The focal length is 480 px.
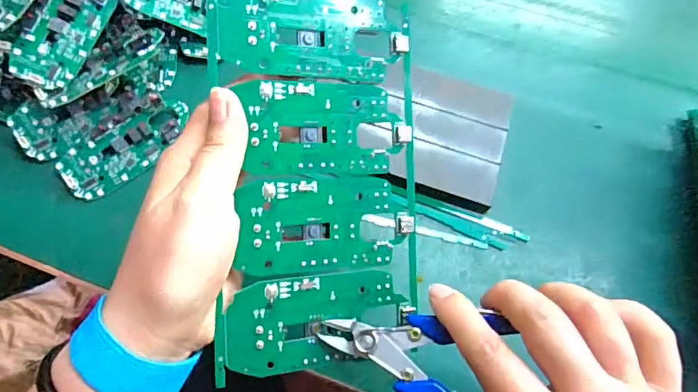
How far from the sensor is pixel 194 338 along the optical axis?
209 millimetres

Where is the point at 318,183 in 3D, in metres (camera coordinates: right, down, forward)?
(-0.016, -0.007, 0.241)

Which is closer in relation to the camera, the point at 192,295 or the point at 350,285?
the point at 192,295

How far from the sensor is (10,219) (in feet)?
1.046

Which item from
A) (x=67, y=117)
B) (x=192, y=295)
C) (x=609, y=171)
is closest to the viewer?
(x=192, y=295)

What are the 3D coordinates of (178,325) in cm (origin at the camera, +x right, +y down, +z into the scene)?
(-7.0, 5.3, 19.5)

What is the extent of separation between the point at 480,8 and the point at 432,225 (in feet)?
0.700

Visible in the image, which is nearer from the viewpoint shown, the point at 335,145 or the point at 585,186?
the point at 335,145

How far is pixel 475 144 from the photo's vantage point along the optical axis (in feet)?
1.181

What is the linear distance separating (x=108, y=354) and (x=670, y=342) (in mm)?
230

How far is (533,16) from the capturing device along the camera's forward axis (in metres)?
0.431

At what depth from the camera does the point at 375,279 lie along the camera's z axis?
25.8cm

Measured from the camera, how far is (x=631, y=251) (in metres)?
0.350

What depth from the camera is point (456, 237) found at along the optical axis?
34.3cm

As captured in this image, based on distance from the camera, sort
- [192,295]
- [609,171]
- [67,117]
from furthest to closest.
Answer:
[609,171] → [67,117] → [192,295]

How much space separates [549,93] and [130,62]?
0.320 meters

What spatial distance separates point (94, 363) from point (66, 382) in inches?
0.70

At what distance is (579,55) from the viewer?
417 millimetres

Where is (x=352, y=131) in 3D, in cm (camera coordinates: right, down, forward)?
(0.1, -3.3, 24.8)

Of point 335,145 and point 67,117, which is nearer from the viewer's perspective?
point 335,145

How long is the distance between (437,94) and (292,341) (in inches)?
8.76

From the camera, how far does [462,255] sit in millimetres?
339
